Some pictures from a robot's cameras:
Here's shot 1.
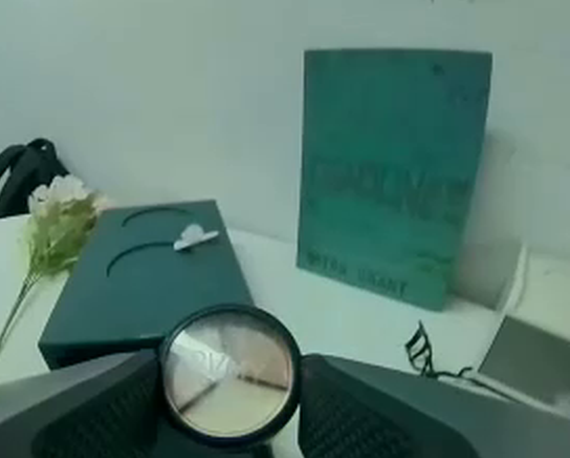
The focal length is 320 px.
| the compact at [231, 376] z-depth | 9.5 cm |
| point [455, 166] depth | 26.1 cm |
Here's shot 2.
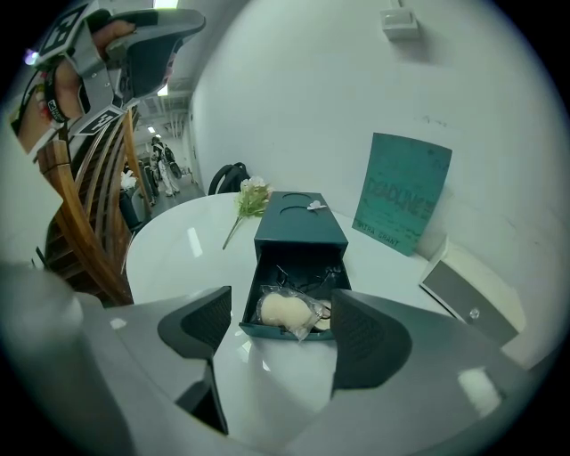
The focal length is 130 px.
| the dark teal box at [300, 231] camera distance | 22.3 cm |
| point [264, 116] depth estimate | 54.7 cm |
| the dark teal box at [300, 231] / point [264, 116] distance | 63.3 cm |
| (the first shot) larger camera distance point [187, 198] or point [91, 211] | Point [187, 198] |
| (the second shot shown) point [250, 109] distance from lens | 60.2 cm |
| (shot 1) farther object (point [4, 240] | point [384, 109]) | Point [4, 240] |
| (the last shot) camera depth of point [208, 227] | 34.9 cm |
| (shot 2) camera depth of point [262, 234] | 21.3 cm |
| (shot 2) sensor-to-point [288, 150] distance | 51.0 cm |
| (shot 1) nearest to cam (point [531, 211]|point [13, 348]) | Point [13, 348] |
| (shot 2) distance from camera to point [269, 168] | 64.9 cm |
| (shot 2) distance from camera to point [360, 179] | 34.3 cm |
